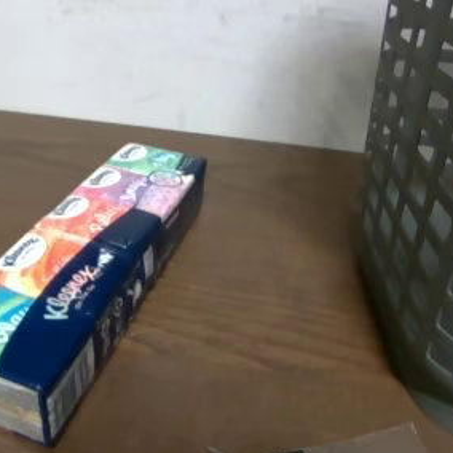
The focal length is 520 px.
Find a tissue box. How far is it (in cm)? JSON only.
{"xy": [16, 345], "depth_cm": 25.2}
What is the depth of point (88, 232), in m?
0.333
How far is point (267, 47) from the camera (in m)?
0.564
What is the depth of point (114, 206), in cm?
36.1
